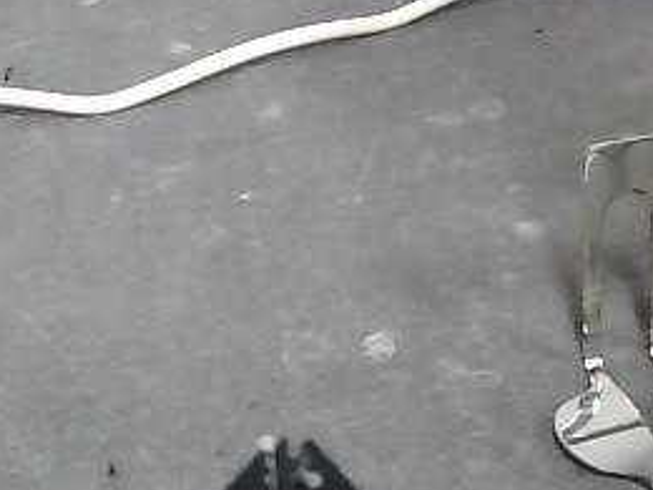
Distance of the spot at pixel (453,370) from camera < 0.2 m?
No

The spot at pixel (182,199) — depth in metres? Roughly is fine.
Its depth is about 0.40 m.

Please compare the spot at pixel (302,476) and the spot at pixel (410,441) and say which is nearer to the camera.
That's the spot at pixel (302,476).

